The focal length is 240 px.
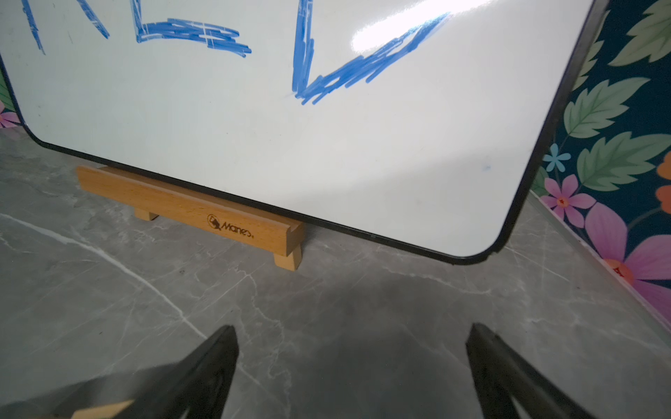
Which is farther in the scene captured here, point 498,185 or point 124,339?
point 124,339

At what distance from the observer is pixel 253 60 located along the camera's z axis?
142 millimetres

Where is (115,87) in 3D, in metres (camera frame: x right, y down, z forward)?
(-0.176, -0.082, 0.178)

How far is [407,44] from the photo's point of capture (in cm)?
11.7

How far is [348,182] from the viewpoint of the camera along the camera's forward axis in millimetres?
153

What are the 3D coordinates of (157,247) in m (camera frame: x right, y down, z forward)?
(-0.172, 0.036, 0.213)

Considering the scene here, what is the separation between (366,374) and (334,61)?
178 millimetres

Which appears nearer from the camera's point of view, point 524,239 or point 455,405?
point 455,405

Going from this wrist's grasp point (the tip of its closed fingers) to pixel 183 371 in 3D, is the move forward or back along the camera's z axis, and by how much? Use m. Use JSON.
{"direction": "back", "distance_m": 0.021}

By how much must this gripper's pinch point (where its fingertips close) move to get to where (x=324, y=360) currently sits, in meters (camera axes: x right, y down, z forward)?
(-0.015, 0.047, 0.061)

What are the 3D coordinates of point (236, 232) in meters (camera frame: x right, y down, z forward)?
(-0.076, 0.018, 0.162)

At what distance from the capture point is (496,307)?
17.8 cm

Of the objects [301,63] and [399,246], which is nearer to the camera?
[301,63]

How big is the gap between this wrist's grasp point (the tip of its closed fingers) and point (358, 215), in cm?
7.8

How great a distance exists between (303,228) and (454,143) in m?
0.114

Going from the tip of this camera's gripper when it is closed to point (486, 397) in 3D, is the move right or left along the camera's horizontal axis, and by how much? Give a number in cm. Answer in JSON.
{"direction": "right", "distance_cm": 4.9}

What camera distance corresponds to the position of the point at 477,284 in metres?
0.190

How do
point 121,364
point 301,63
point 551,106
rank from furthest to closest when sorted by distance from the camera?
1. point 121,364
2. point 301,63
3. point 551,106

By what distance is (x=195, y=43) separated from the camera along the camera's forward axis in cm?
14.8

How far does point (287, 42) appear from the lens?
0.436 ft

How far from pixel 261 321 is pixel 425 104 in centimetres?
17.2

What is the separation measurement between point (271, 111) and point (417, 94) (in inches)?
3.52

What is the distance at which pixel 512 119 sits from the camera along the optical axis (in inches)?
4.50

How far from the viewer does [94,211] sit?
0.240 m

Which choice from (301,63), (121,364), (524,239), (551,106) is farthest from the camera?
(524,239)

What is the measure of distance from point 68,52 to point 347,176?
0.232m
